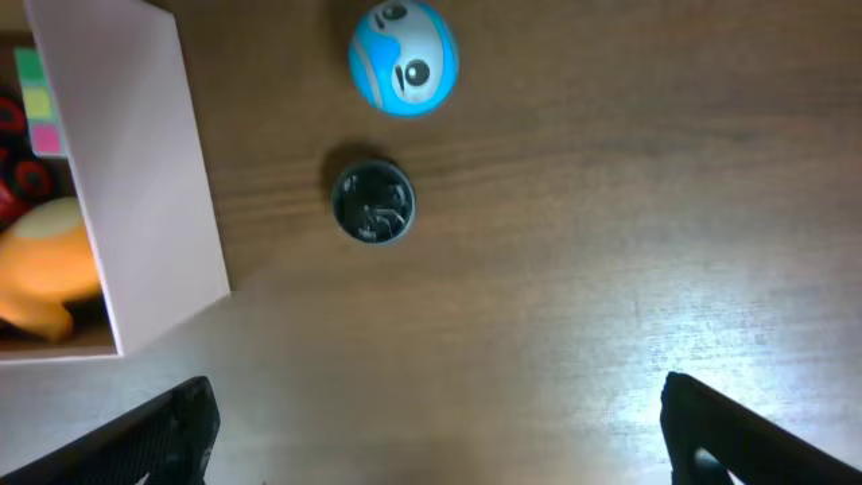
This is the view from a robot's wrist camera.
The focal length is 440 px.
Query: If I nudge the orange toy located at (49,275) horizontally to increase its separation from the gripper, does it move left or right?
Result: left
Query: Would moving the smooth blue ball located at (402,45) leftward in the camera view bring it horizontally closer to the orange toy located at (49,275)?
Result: yes
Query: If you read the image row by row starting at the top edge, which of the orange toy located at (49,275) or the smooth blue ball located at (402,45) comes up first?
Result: the smooth blue ball
